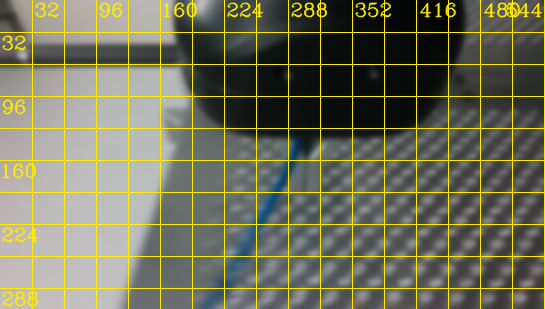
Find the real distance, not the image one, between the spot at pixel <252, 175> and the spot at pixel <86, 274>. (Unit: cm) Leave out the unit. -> 15
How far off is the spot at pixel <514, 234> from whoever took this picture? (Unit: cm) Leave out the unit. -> 28
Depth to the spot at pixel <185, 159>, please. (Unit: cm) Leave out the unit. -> 34
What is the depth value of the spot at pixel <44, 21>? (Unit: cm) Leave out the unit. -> 160
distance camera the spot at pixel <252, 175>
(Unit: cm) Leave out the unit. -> 33
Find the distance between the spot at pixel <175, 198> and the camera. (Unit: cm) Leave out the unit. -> 31
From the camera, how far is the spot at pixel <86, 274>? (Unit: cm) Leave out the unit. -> 29
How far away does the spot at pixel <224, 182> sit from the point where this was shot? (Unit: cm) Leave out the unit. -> 32
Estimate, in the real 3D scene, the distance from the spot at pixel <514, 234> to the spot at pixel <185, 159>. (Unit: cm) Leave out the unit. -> 27
